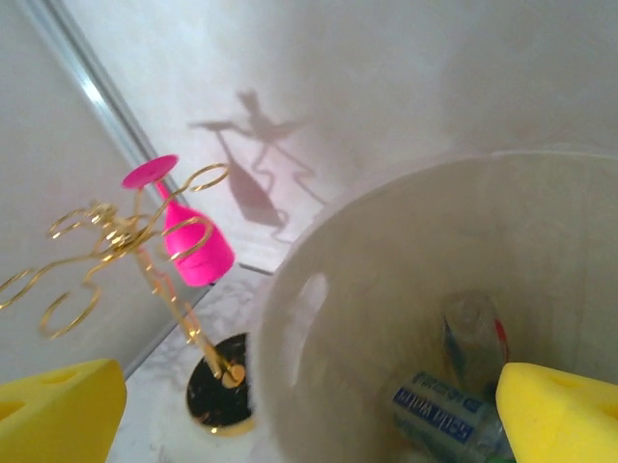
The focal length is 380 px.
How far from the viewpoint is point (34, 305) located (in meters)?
0.58

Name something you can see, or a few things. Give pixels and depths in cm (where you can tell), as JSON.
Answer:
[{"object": "bin", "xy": [386, 271], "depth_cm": 31.1}, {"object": "clear bottle", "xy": [472, 338]}, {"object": "blue-labelled bottle", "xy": [446, 408], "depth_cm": 32.3}]

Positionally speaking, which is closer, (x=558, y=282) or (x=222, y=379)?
(x=558, y=282)

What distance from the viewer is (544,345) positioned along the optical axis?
34.6 centimetres

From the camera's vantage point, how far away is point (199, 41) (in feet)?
1.39

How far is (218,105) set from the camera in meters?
0.48

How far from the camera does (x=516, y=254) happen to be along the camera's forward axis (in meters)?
0.31

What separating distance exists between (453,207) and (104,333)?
0.65m

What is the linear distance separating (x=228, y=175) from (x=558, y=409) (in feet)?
1.80

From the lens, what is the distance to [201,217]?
513mm

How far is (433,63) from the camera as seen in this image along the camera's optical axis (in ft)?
0.98

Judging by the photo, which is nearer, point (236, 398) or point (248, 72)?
point (248, 72)

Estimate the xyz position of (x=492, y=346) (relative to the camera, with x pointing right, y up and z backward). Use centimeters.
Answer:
(16.6, -10.1, -33.9)

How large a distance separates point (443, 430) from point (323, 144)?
0.993ft

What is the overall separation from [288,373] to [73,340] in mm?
570

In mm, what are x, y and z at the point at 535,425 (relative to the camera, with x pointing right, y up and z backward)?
(48, -40, -80)

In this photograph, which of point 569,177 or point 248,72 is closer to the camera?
point 569,177

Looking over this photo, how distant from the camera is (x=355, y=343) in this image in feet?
1.02
